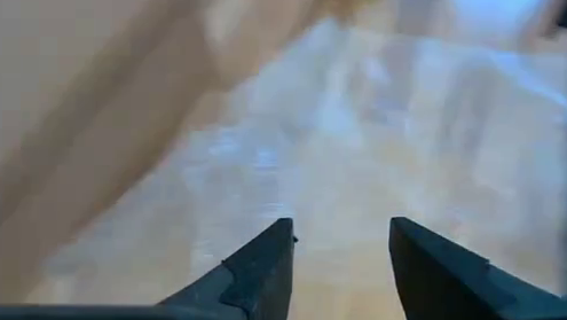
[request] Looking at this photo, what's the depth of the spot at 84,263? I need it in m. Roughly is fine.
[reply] around 0.33 m
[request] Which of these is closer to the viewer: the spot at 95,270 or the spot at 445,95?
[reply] the spot at 95,270
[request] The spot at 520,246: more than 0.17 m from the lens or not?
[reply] yes
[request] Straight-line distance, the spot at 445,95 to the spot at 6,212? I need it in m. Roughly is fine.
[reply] around 0.46 m
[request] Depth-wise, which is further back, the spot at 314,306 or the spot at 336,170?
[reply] the spot at 336,170
